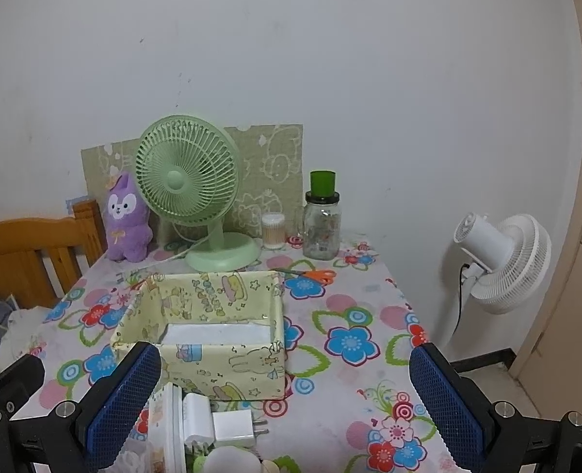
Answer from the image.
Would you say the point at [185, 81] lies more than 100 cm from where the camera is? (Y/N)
N
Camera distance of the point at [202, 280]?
41.0 cm
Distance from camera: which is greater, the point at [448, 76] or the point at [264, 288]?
The point at [448, 76]
